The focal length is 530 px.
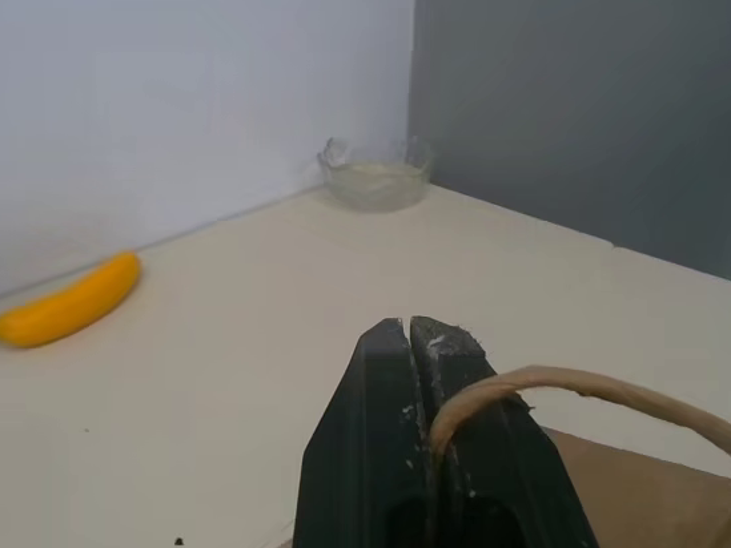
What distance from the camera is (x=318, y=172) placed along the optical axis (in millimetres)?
751

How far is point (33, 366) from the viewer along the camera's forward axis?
420 mm

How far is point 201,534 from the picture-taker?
292 millimetres

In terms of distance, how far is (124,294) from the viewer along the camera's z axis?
1.658 feet

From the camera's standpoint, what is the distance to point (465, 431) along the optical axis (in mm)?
62

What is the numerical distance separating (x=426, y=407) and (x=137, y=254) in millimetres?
580

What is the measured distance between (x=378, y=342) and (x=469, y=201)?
26.35 inches

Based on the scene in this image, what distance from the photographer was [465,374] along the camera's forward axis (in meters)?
0.070

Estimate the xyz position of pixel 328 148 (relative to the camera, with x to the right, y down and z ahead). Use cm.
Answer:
(-5.2, -17.6, 74.2)

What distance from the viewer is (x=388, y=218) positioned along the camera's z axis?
678 mm

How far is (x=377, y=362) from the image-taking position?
0.249 ft

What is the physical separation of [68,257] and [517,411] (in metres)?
0.576

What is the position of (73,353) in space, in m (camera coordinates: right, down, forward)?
(-0.243, 0.066, 0.435)

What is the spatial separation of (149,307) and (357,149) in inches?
16.08

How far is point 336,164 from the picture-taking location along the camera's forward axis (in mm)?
750

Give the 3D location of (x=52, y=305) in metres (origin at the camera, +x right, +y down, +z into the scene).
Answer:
(-0.269, 0.027, 0.449)

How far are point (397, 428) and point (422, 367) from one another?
0.013 metres
